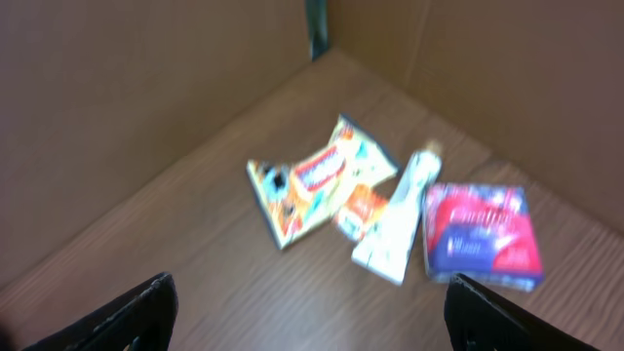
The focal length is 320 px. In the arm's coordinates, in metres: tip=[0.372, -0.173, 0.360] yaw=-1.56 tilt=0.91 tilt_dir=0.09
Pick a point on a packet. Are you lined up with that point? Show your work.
Packet: pixel (302, 189)
Going straight down, the gripper lands at: (336, 326)
Offset right in the image ≈ -0.043 m
Offset up in the image ≈ 0.182 m
Image right, in the arm's axes = (cos(yaw), sin(yaw)) = (cos(-1.56), sin(-1.56)) = (0.011, -1.000)
Image up, in the arm's axes = (-sin(yaw), cos(yaw)) = (1.000, 0.011)
Move = offset right × image right + offset up × image up = -0.043 × (0.011, -1.000) + 0.182 × (1.000, 0.011) = (0.182, 0.045) m
Target = tip + move = (0.372, -0.173) + (0.182, 0.045) = (0.554, -0.128) m
Distance to move = √(0.182² + 0.045²) = 0.187 m
Lined up (within 0.02 m)? 0.187 ≥ 0.02, so no
